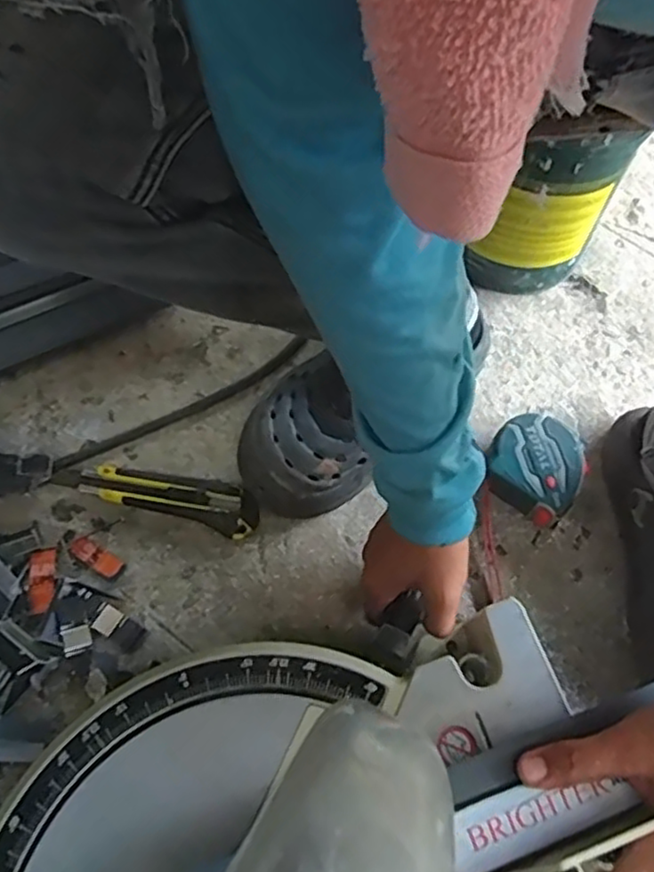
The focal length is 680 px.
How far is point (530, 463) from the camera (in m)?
0.562
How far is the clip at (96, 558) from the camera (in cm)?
54.5
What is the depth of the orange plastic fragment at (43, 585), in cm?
53.5
